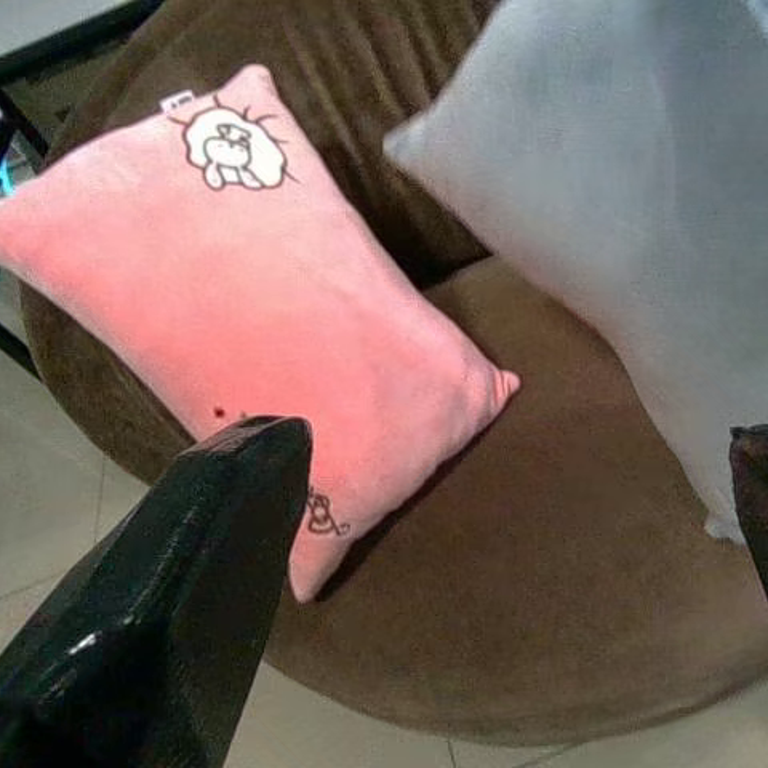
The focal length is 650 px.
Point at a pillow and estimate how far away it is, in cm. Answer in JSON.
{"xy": [196, 236], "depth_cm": 49.1}
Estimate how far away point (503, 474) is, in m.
0.568
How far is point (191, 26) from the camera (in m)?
0.632
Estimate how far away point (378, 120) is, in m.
0.673
